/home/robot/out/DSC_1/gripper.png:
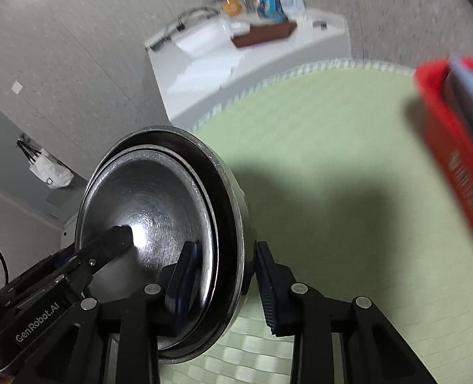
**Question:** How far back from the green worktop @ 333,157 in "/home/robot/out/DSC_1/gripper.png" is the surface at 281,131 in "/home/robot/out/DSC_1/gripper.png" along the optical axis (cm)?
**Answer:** 3.4 cm

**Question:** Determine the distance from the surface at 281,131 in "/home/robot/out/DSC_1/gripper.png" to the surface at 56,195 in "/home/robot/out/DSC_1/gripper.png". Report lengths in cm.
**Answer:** 201.9 cm

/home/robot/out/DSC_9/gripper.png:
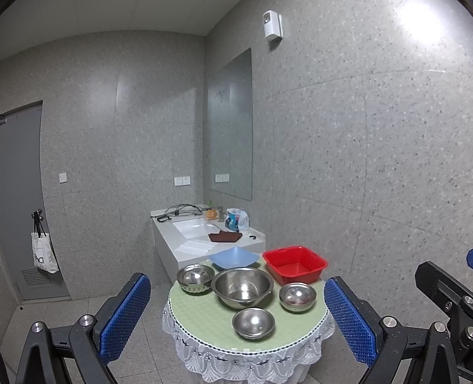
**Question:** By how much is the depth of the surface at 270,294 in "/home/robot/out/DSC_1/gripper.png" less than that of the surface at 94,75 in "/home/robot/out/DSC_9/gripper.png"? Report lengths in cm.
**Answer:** 120.7 cm

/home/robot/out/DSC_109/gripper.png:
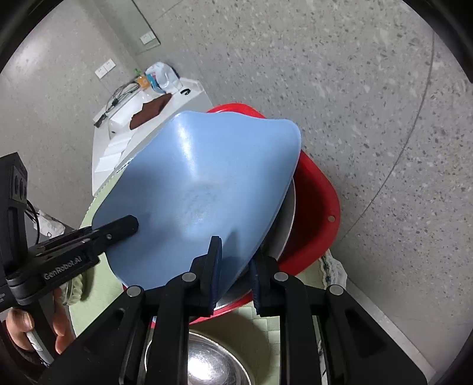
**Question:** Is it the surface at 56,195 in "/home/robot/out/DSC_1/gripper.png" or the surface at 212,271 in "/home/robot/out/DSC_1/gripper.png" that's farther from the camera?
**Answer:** the surface at 56,195 in "/home/robot/out/DSC_1/gripper.png"

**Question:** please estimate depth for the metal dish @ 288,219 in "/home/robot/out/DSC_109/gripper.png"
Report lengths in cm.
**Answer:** 10.6 cm

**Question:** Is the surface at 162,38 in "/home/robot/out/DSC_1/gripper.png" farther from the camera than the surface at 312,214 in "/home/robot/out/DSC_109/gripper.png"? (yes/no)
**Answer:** yes

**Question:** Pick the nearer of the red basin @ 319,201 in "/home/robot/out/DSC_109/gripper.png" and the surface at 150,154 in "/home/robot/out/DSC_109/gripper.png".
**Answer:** the red basin @ 319,201 in "/home/robot/out/DSC_109/gripper.png"

